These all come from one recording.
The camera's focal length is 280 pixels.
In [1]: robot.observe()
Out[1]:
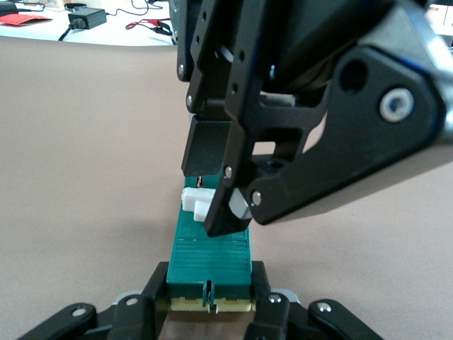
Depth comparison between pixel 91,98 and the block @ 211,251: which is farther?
Pixel 91,98.
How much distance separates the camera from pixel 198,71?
129 mm.
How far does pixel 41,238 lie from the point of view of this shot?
178 mm.
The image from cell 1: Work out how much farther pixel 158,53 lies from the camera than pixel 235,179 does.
399 mm.
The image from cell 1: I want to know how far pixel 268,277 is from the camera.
168 mm.
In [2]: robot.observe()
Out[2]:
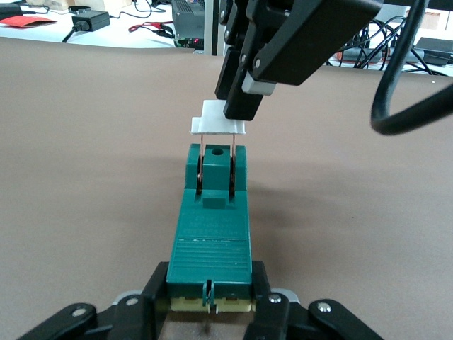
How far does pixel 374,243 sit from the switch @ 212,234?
122 mm.
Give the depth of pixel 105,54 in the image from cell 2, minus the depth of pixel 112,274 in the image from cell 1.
335 mm.
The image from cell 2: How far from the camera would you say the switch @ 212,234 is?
154 mm.
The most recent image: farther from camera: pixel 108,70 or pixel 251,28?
Pixel 108,70.
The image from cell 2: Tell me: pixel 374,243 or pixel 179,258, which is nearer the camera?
Pixel 179,258.
